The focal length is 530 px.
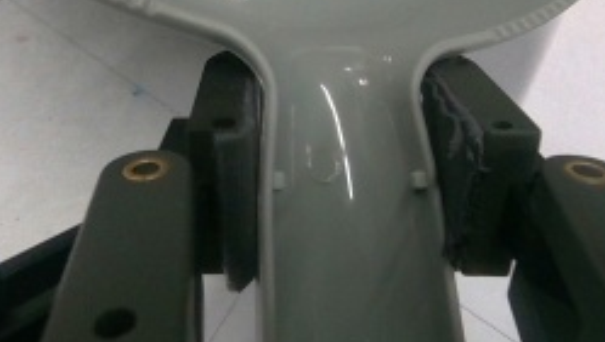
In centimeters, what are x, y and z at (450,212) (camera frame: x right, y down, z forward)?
(2.4, 0.7, 8.7)

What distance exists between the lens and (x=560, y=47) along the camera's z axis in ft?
0.510

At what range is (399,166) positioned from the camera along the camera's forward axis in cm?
9.3

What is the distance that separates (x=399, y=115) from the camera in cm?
9.6

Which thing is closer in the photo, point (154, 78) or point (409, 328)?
point (409, 328)

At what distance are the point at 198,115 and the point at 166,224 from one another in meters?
0.023

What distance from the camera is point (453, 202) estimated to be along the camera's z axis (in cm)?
8.6

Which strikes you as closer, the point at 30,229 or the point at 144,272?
the point at 144,272

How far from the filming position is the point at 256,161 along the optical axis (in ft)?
0.283

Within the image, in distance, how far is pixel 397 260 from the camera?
0.087 metres

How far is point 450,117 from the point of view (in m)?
0.087

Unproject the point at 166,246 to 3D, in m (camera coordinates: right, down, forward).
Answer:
(-0.016, 0.009, 0.062)

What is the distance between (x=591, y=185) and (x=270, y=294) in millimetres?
50

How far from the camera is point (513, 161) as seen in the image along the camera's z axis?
0.255ft

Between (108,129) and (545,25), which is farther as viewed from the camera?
(545,25)

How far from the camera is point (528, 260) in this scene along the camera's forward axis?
0.259ft

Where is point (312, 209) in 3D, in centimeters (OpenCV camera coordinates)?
(0.2, 0.6, 9.0)

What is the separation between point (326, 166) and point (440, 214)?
0.069 ft

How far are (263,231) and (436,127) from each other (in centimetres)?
3.5

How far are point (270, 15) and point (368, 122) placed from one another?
0.117 ft

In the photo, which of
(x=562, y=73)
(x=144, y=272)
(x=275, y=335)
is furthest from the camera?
(x=562, y=73)

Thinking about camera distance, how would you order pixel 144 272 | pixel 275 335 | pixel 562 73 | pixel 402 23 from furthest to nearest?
1. pixel 562 73
2. pixel 402 23
3. pixel 275 335
4. pixel 144 272
